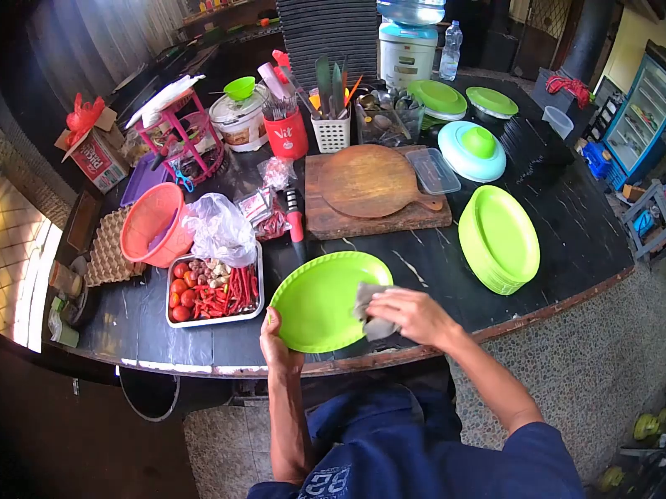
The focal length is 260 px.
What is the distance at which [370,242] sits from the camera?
63.2 centimetres

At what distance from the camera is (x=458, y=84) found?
0.881 meters

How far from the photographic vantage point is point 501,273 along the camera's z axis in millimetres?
453

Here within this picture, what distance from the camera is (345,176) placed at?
66.9cm

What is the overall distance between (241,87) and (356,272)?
0.693 metres

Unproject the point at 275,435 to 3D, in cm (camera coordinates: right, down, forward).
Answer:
(-10.6, 32.1, 35.0)

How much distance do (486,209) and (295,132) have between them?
1.855 ft

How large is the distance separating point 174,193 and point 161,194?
0.054m

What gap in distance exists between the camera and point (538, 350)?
3.646ft

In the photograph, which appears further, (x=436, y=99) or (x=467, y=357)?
(x=436, y=99)

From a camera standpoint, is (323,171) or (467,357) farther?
(323,171)

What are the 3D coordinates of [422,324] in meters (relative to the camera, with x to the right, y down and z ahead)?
(0.148, 0.126, 0.392)

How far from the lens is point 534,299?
50.5 cm

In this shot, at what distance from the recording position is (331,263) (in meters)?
0.485

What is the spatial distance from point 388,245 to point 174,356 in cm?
64.1

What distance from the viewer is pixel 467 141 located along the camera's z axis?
632mm

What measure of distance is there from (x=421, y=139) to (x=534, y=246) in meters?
0.510

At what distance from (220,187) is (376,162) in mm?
499

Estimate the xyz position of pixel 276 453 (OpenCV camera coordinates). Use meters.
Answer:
(-0.108, 0.361, 0.339)

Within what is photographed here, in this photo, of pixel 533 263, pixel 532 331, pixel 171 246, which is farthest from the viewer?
pixel 532 331

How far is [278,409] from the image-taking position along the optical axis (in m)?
0.363

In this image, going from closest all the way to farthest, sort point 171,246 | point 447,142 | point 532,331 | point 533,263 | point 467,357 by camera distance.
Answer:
point 467,357, point 533,263, point 171,246, point 447,142, point 532,331

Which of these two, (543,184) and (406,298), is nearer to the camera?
(406,298)
